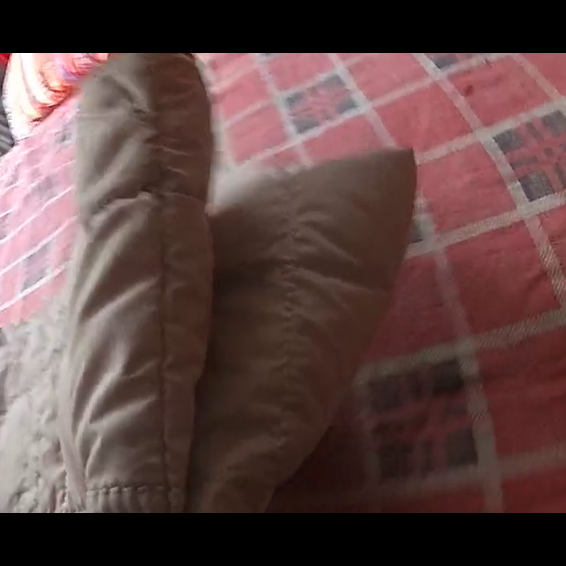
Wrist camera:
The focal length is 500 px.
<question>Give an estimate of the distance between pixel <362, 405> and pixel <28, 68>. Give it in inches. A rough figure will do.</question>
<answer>about 57 inches</answer>
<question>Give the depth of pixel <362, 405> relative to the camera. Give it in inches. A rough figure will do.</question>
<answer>about 8 inches</answer>
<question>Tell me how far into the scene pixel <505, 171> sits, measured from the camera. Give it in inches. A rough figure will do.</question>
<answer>about 9 inches</answer>
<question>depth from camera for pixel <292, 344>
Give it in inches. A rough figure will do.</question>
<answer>about 4 inches</answer>
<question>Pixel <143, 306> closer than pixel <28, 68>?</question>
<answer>yep</answer>
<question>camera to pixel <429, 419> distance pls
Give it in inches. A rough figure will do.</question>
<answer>about 8 inches</answer>
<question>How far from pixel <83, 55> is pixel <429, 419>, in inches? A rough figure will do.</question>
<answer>about 51 inches</answer>
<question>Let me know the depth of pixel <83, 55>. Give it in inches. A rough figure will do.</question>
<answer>about 46 inches</answer>
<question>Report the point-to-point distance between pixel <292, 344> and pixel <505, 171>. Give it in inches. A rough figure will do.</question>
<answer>about 7 inches</answer>
